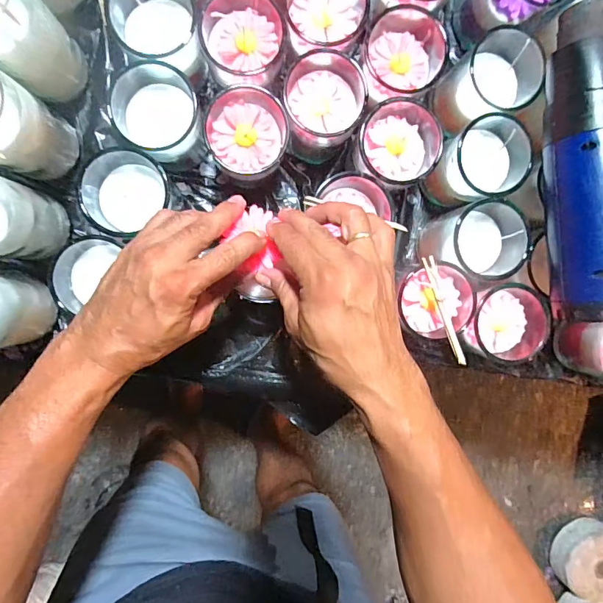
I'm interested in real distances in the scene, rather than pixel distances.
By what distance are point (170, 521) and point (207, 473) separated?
0.697 m

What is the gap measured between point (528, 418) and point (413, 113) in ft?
3.841

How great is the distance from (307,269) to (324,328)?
0.041 meters

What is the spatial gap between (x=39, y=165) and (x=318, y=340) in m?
0.310

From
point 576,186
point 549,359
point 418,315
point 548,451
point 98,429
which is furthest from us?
point 548,451

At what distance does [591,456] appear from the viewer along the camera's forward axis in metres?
1.290

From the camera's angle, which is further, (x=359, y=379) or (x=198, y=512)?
(x=198, y=512)

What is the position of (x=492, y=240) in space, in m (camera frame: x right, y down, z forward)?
(0.188, -0.060, 0.414)

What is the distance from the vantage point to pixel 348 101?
37.8 cm

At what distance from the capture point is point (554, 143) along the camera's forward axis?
0.341 metres

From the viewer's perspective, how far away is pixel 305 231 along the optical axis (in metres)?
0.315

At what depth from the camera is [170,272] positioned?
28.2cm

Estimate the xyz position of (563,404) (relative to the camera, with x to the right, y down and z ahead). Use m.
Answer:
(0.792, 0.312, 1.271)

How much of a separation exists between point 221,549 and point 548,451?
1.173 m

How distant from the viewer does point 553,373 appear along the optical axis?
1.584 feet

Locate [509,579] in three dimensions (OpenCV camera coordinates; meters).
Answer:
(0.136, 0.182, 0.275)

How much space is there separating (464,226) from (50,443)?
0.396m

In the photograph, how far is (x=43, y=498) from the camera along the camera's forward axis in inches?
10.90

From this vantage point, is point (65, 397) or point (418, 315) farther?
point (418, 315)

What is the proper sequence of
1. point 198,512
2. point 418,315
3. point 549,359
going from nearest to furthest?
1. point 418,315
2. point 549,359
3. point 198,512

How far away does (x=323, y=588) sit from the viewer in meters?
0.415

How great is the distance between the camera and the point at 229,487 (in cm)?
118.8

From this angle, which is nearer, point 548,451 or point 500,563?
point 500,563
